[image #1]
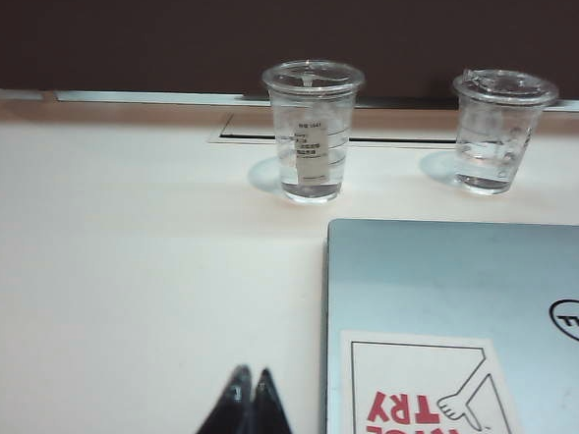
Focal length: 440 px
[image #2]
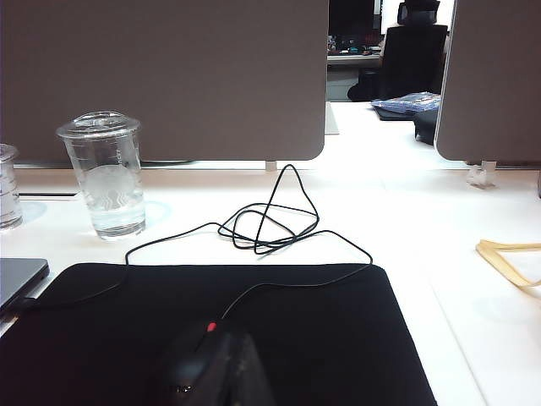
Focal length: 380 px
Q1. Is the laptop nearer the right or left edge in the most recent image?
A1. left

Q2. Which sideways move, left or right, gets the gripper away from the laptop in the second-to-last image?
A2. left

